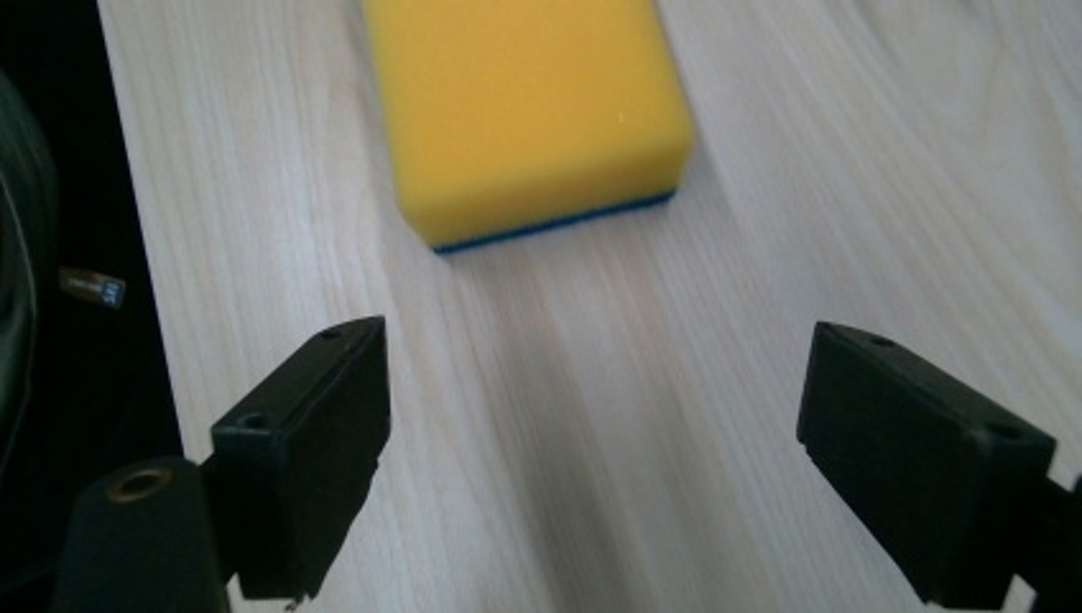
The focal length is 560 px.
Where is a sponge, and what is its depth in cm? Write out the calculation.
Location: (524, 108)
Opposite edges: (387, 129), (678, 75)
Size in the image = sqrt((678 - 387)^2 + (129 - 75)^2) = 296 px
Actual size ≈ 6.9 cm
Depth = focal length * actual size / size in the image = 560 * 6.9 / 296 = 13.1 cm
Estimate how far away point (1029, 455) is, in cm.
5.9
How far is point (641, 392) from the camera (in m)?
0.146
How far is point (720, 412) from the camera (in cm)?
14.3
